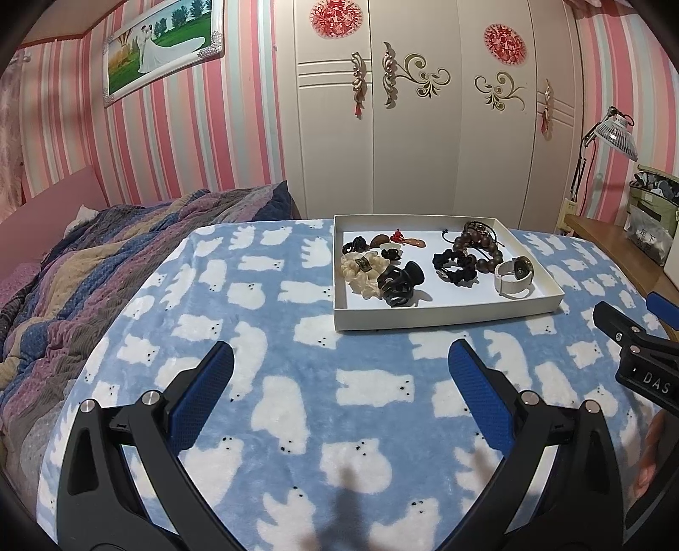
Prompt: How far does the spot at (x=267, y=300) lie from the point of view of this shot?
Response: 0.334 m

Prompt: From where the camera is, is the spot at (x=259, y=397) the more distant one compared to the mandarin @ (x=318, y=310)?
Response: I don't see the mandarin anywhere in the frame.

